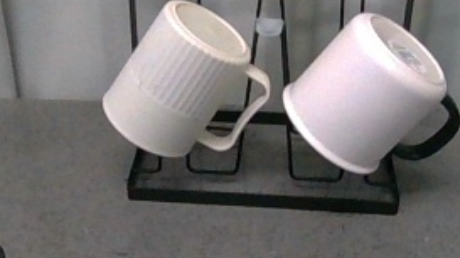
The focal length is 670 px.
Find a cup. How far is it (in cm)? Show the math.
Location: (187, 66)
Endpoints: (150, 150), (232, 27)
Size in pixels = sqrt((232 - 150)^2 + (150 - 27)^2) = 148 px
True size: about 11.3 cm
Distance = focal length * true size / size in pixels = 670 * 11.3 / 148 = 51.2 cm
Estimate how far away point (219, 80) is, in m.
0.488
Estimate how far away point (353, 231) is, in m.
0.528
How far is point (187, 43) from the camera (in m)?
0.470
